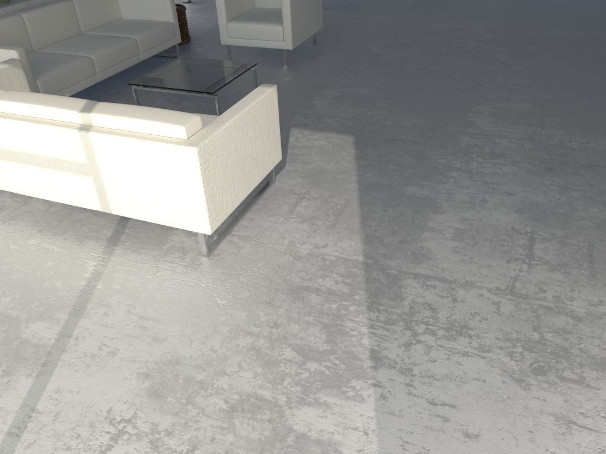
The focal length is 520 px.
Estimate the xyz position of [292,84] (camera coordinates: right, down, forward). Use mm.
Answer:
(-93, -1212, 4471)

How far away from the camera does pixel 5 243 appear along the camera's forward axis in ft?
8.78

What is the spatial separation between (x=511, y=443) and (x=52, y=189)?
7.65 feet

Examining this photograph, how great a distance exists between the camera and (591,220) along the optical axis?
263cm

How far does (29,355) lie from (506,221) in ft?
7.36

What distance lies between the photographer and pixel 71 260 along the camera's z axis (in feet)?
8.31

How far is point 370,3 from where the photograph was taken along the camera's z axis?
6.98 metres

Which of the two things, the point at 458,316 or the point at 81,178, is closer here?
the point at 458,316

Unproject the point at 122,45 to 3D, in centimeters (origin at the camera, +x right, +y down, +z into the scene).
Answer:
(-152, -153, 441)

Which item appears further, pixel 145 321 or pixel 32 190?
pixel 32 190

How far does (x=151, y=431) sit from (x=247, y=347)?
46 centimetres

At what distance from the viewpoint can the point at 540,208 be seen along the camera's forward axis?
2.74m

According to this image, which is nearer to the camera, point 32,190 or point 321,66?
point 32,190

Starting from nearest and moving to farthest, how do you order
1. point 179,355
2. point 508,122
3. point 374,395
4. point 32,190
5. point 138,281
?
point 374,395 → point 179,355 → point 138,281 → point 32,190 → point 508,122

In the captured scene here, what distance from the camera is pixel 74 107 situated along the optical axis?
242 cm

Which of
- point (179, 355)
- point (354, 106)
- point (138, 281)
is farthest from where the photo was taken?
point (354, 106)

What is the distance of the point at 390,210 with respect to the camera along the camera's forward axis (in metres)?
2.78

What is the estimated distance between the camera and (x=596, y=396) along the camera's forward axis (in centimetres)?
177

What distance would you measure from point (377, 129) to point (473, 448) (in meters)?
2.42

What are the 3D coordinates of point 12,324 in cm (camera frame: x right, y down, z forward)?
(-121, 41, 218)

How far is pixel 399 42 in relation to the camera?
5.40 metres

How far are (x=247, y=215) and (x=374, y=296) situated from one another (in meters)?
0.90

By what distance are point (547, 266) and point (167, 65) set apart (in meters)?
3.42
